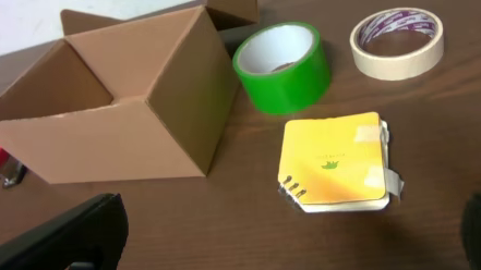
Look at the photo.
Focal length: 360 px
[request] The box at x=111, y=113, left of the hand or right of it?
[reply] left
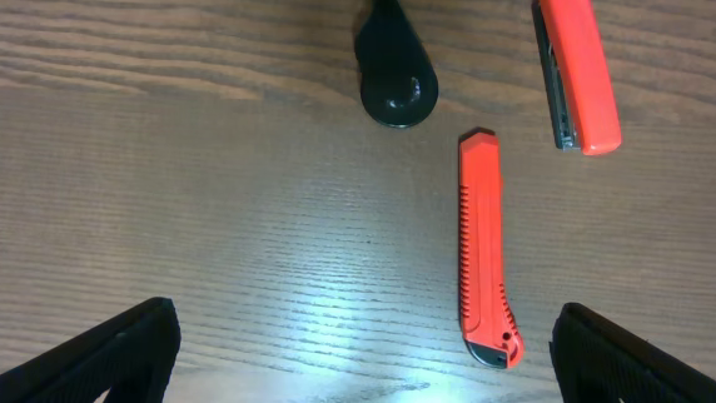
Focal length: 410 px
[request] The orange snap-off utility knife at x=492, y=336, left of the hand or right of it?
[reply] right
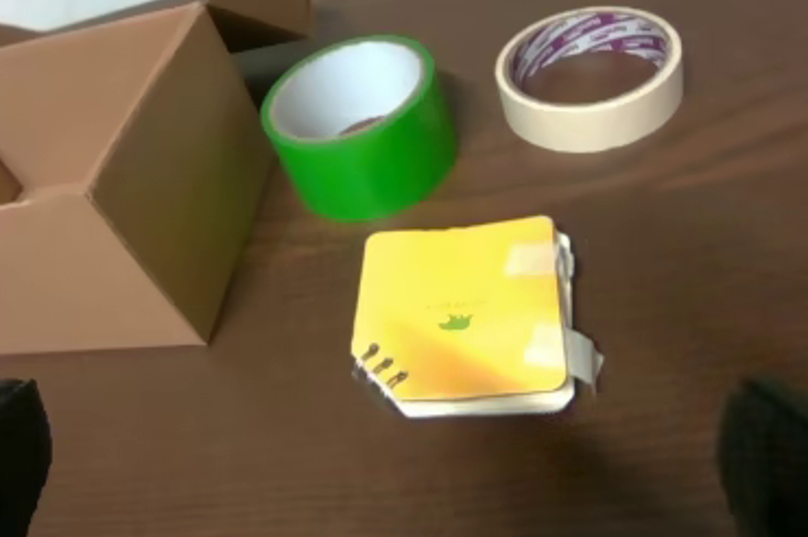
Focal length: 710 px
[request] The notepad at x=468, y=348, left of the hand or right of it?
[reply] right
